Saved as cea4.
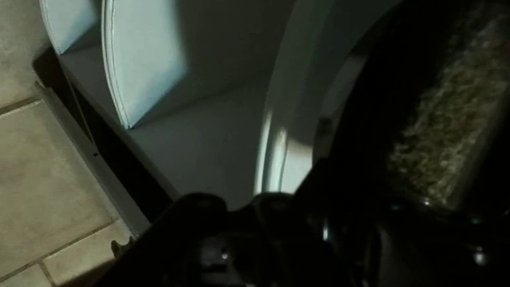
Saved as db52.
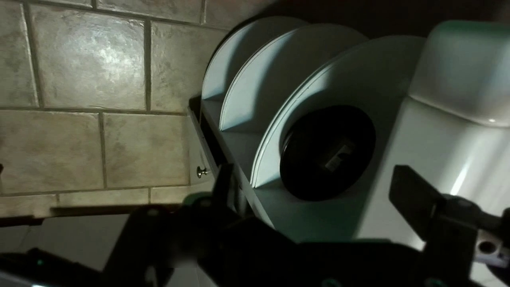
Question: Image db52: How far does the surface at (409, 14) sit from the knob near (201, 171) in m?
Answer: Roughly 1.069 meters.

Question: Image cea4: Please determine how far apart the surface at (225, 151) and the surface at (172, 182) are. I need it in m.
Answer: Somewhere around 0.061 meters.

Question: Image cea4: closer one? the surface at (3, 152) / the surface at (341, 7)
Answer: The surface at (341, 7), I think.

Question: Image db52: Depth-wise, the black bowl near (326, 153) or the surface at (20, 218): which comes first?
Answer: The black bowl near (326, 153) is the nearer one.

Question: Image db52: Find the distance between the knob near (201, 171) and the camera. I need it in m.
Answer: Its depth is about 0.696 meters.

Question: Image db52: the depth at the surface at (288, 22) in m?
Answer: The surface at (288, 22) sits about 0.942 meters away.

